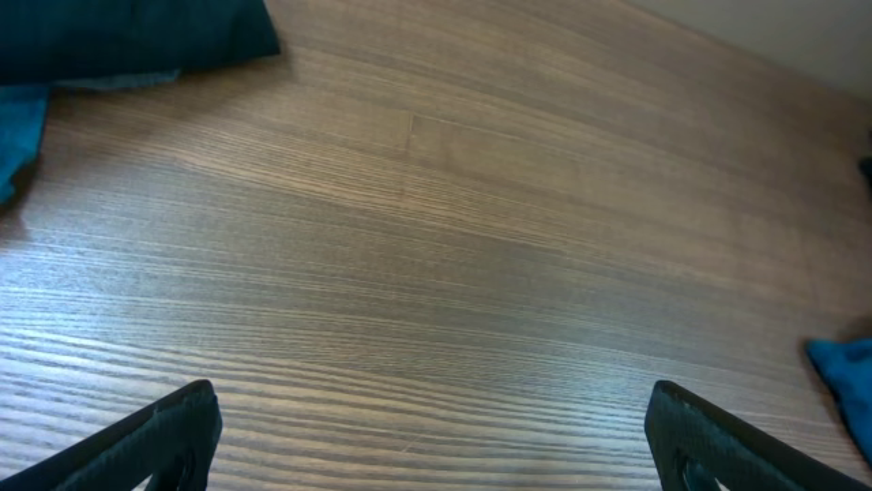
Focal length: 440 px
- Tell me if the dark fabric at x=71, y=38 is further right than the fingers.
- Nope.
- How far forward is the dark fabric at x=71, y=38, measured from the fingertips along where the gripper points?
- 8.1 in.
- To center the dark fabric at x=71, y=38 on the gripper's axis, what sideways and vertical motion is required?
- 8.2 in left and 2.7 in up.
